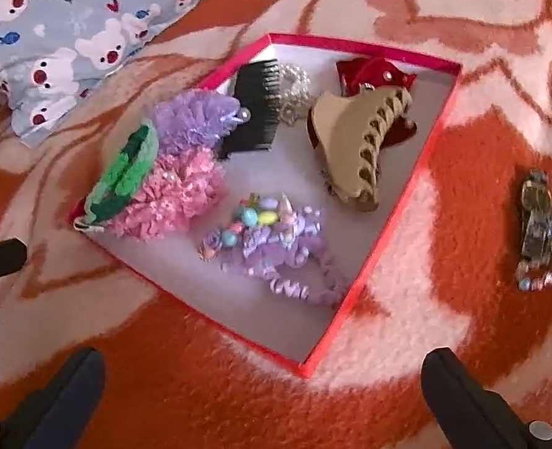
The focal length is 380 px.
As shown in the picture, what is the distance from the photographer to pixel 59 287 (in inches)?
9.12

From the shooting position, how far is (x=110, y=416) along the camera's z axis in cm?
18.3

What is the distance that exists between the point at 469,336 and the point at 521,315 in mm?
37

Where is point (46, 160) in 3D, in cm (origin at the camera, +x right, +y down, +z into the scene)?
(-25.8, -7.5, 37.4)

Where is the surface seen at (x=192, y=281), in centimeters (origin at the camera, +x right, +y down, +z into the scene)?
(-5.2, 3.5, 23.4)

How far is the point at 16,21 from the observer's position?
357mm

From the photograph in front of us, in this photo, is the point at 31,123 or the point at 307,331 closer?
the point at 307,331

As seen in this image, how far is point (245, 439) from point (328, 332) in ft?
0.227

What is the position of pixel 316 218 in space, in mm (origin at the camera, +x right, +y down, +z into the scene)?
(25, -3, 233)

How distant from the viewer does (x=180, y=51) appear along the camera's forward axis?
0.456m

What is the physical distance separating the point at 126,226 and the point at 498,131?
30.1 cm

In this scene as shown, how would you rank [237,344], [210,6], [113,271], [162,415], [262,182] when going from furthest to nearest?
[210,6]
[262,182]
[113,271]
[237,344]
[162,415]

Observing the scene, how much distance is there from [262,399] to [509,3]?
1.612 ft

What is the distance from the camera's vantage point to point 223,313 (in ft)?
0.707

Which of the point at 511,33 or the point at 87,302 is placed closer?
the point at 87,302

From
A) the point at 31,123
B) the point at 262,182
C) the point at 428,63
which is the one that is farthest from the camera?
the point at 31,123

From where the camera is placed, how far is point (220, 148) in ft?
0.913

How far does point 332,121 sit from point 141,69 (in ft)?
1.056

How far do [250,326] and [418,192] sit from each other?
0.143 meters

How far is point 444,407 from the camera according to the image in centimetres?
8.8

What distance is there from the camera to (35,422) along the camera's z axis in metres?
0.064

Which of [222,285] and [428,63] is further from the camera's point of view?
[428,63]

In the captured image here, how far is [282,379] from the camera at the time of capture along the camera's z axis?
0.190 m
